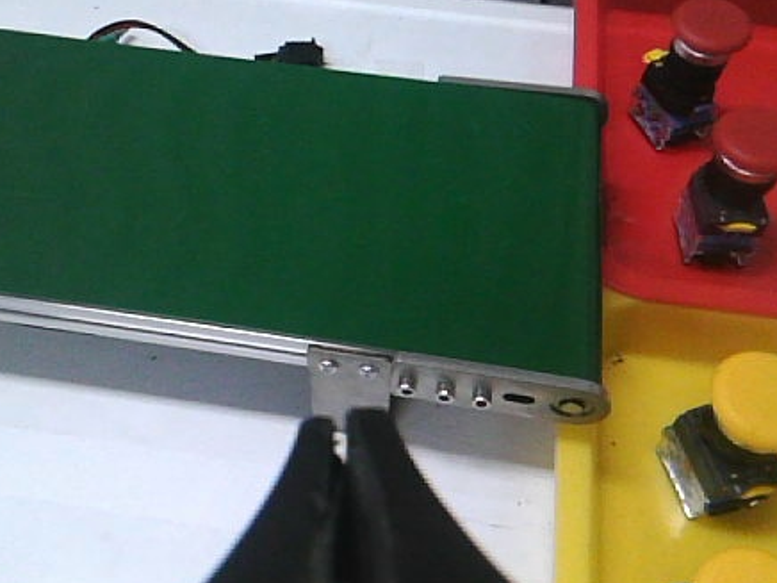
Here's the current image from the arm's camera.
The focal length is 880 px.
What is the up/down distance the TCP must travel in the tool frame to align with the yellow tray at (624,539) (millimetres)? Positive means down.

+163

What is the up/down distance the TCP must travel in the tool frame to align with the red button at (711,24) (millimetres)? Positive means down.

-21

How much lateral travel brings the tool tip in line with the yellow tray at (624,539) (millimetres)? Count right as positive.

+110

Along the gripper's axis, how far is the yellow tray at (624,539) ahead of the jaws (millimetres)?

192

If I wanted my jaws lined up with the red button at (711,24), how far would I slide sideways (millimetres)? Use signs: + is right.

+173

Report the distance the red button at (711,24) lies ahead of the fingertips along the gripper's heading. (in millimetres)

334

